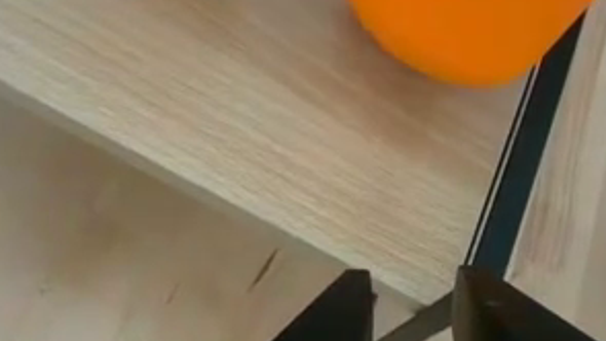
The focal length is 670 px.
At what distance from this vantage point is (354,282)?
9.8 centimetres

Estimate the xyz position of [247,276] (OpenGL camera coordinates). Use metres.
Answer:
(-0.030, -0.058, -0.365)

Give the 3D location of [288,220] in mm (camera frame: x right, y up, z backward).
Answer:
(-4, -17, -225)

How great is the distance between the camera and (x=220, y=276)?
361 mm

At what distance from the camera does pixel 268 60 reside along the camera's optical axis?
25.3 centimetres

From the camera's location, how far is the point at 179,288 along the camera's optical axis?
0.35 meters

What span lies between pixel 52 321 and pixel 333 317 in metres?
0.28

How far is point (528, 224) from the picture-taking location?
0.42m

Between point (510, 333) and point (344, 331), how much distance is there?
0.02 m

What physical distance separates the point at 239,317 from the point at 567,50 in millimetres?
211

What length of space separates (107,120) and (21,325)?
15.5cm

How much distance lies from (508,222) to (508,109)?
0.260 feet

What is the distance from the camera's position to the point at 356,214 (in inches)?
9.14

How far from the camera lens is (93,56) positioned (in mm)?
236

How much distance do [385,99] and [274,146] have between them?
2.00 inches

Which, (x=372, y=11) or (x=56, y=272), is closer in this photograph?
(x=372, y=11)

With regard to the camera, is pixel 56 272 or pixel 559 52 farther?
pixel 56 272

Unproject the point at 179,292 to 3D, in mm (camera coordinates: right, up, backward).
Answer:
(-64, -64, -353)

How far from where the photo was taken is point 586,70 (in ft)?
1.63

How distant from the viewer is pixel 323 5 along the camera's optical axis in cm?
27.1

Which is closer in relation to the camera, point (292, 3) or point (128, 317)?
point (292, 3)

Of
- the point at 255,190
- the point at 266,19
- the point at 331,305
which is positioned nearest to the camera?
the point at 331,305

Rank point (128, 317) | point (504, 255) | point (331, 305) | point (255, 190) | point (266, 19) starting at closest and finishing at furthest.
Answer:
point (331, 305) → point (504, 255) → point (255, 190) → point (266, 19) → point (128, 317)
